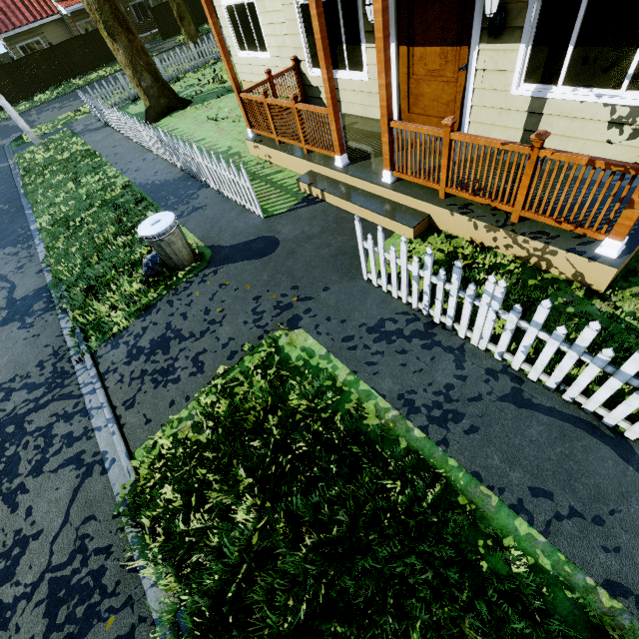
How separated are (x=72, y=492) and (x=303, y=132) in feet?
22.8

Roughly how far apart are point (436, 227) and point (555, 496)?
376 cm

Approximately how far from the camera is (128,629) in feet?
9.62

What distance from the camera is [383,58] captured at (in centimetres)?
410

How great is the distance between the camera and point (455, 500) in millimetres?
2887

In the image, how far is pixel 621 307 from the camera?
3588 mm

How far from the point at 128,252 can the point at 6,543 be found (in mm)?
4957

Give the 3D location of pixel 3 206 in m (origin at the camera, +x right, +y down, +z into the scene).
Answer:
(-10.67, -3.83, 10.79)

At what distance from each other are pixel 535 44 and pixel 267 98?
4715 mm

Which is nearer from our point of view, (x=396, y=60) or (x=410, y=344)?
(x=410, y=344)

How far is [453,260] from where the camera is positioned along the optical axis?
15.1 feet

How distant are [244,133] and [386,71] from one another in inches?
254

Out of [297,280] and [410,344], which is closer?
[410,344]

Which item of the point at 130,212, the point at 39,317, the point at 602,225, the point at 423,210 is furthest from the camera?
the point at 130,212

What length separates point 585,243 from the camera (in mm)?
3713

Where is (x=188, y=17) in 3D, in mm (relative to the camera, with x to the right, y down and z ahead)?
(-7243, -16661, 17625)

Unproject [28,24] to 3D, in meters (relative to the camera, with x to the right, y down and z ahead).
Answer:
(-23.61, -23.94, 25.92)

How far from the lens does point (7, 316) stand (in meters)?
6.57

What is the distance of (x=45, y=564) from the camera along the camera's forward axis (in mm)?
3424

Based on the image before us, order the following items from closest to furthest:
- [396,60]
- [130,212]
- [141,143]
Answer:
[396,60], [130,212], [141,143]

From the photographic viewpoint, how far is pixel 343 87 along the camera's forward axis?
7227 millimetres

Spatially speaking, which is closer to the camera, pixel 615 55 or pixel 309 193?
pixel 615 55

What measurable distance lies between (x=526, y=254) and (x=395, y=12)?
4.76 metres
